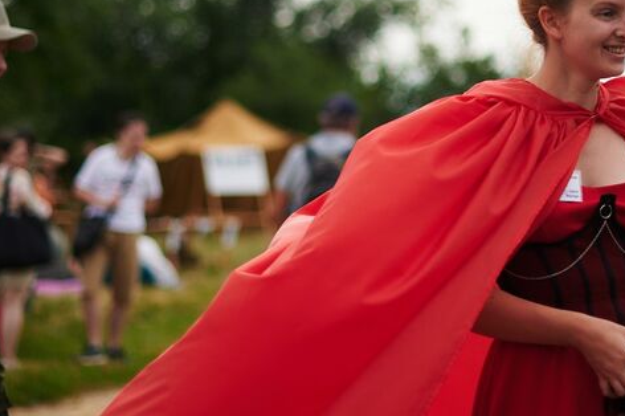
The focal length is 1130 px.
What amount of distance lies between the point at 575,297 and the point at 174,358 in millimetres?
1089

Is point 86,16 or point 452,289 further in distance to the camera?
point 86,16

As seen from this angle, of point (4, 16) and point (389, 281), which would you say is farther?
point (4, 16)

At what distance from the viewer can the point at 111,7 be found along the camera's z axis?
2321 inches

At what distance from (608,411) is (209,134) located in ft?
114

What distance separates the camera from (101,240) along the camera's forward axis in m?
10.6

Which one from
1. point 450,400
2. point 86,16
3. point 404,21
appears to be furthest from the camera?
point 404,21

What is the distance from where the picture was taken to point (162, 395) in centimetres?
308

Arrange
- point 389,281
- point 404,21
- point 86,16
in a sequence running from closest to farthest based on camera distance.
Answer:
point 389,281 → point 86,16 → point 404,21

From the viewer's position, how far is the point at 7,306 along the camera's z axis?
999cm

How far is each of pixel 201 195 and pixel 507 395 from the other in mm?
34849

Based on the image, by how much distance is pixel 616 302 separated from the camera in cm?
292

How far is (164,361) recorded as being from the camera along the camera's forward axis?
10.3 feet

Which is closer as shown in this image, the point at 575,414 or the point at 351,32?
the point at 575,414

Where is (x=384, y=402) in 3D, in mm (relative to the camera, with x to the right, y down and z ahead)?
(185, 495, 2912)

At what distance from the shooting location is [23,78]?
3987 cm

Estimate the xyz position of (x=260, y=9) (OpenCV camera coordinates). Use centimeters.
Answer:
(-296, -1120, 6324)

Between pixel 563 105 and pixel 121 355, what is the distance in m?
8.11

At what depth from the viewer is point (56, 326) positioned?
1267 cm

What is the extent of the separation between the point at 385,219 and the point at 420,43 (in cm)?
6015

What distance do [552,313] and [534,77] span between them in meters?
0.72

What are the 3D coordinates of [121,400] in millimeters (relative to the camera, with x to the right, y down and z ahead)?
(-530, 533, 3179)

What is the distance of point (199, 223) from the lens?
1225 inches
